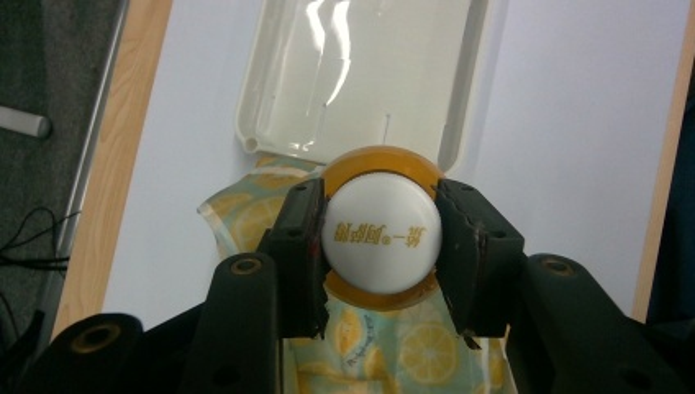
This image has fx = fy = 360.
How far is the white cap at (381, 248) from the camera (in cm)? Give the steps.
Actual size: about 3.1 cm
Edge pixels: (381, 173), (381, 293)
Apparent size = 293 - 173 = 120 px
Distance = focal length * actual size / apparent size = 360 * 3.1 / 120 = 9.3 cm
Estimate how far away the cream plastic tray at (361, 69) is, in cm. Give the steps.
Actual size: about 20.8 cm
Edge pixels: (248, 71), (468, 85)
Apparent size = sqrt((468 - 248)^2 + (85 - 71)^2) = 220 px
Distance = focal length * actual size / apparent size = 360 * 20.8 / 220 = 34.0 cm
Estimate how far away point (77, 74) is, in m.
1.178
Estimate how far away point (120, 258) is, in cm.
38.7
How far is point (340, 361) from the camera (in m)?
0.330
